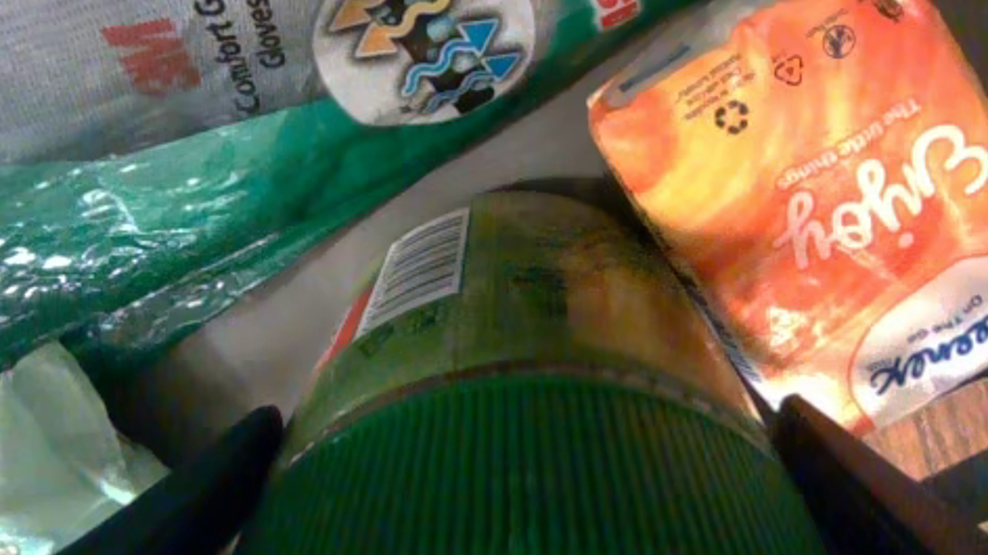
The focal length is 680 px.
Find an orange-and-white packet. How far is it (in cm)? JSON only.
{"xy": [798, 130], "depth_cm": 10.0}
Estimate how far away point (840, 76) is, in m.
0.10
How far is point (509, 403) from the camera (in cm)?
6.9
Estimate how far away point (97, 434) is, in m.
0.12
